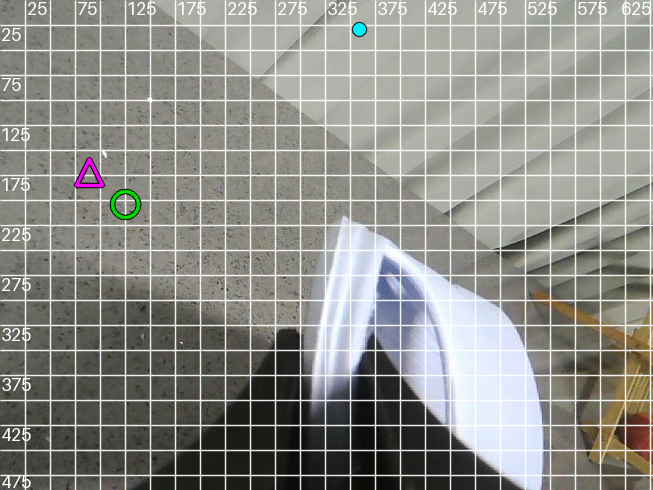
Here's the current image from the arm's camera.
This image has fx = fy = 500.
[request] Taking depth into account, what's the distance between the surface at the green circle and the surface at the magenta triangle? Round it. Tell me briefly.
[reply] I'd say 3 cm.
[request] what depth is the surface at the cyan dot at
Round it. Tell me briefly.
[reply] About 50 cm.
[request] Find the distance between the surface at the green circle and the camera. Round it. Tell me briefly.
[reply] The depth is 34 cm.
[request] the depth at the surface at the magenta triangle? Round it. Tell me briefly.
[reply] I'd estimate 33 cm.
